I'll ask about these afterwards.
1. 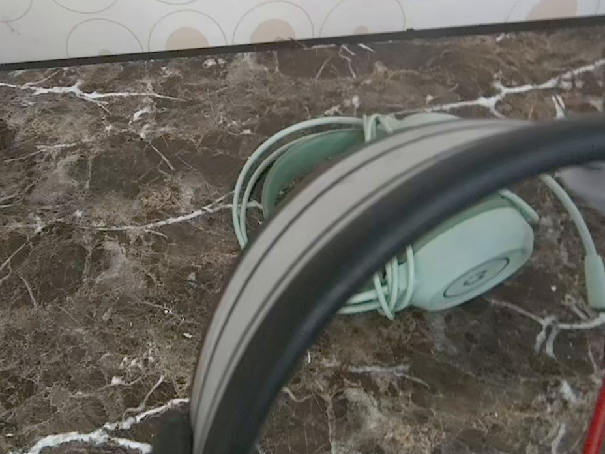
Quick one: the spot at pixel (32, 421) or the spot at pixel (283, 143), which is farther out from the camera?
The more distant is the spot at pixel (283, 143).
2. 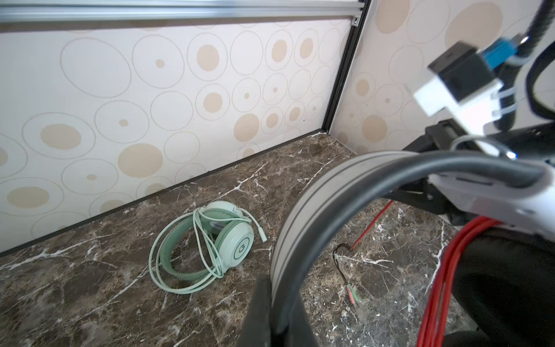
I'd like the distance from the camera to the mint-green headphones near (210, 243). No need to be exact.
Roughly 42 cm.
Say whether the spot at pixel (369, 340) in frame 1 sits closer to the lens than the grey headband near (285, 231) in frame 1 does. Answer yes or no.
no
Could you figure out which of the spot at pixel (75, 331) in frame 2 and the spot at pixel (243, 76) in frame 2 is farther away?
The spot at pixel (243, 76) in frame 2 is the more distant one.
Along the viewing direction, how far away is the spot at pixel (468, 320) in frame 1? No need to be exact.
Looks like 41 cm.
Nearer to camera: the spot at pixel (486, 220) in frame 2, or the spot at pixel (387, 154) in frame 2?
The nearer one is the spot at pixel (387, 154) in frame 2.
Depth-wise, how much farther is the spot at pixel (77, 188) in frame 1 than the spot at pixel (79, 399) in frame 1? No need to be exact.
8 cm more distance.
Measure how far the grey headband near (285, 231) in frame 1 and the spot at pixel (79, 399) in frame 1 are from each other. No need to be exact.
It comes to 35 cm.
